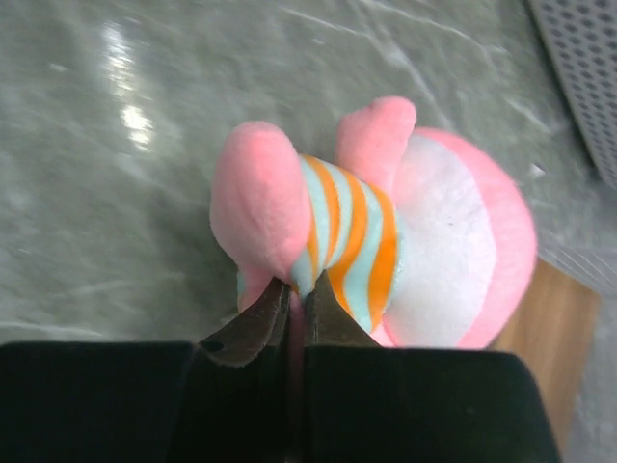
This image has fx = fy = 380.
The 3D distance between the surface at <258, 76> and the surface at <49, 275> comes to 12.6 cm.
In camera coordinates, the surface at <307, 192> has a depth of 12.1 cm.
Looking through the camera, the surface at <49, 275> is about 14.5 cm away.
The surface at <472, 68> lies at a distance from the surface at <31, 223> of about 28.5 cm.
The camera's distance to the surface at <472, 68> is greater than its distance to the surface at <31, 223> by 13.5 cm.
When the surface at <258, 76> and the surface at <391, 108> are compared by distance to the camera, the closer is the surface at <391, 108>.
